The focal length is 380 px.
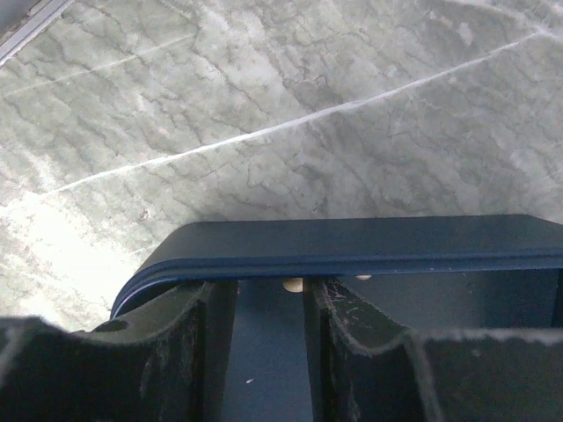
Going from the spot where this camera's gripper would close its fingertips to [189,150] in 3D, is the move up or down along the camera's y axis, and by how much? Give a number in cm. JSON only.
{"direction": "up", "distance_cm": 4.3}

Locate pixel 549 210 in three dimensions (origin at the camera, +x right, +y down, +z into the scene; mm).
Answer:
(123, 0, 171)

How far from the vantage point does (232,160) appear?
15.6cm

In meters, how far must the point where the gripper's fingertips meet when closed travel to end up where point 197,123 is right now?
0.061

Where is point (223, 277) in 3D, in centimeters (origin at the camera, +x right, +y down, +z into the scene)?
(-1.6, 1.9, 10.7)

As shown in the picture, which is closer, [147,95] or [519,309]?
[147,95]

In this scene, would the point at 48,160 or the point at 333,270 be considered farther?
the point at 48,160

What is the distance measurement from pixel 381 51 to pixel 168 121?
3.56 inches

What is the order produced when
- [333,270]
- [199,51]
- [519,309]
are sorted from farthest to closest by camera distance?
[519,309] → [199,51] → [333,270]

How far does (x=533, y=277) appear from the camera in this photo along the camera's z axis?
17.2 cm

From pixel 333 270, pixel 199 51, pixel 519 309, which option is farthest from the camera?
pixel 519 309

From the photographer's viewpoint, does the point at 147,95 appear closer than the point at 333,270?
No

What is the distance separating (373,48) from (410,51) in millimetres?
16

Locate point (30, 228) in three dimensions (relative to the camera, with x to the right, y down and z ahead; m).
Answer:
(-0.103, 0.007, 0.155)

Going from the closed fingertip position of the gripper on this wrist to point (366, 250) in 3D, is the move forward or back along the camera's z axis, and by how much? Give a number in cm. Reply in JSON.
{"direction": "back", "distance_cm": 3.3}

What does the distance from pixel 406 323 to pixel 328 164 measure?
8.1 cm

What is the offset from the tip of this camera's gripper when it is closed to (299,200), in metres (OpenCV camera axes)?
(0.012, -0.023, 0.012)

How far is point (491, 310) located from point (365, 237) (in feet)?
0.289

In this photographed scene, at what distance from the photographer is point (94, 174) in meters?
0.153

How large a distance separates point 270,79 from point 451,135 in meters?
0.080

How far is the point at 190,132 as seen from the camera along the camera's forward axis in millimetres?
153

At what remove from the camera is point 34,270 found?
15.8 centimetres

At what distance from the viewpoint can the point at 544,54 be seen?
0.158 meters

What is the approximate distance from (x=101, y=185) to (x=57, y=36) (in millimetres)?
58

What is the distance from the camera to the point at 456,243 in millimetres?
123

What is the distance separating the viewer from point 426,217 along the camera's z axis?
0.546 ft

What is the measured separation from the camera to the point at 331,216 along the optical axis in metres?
0.164
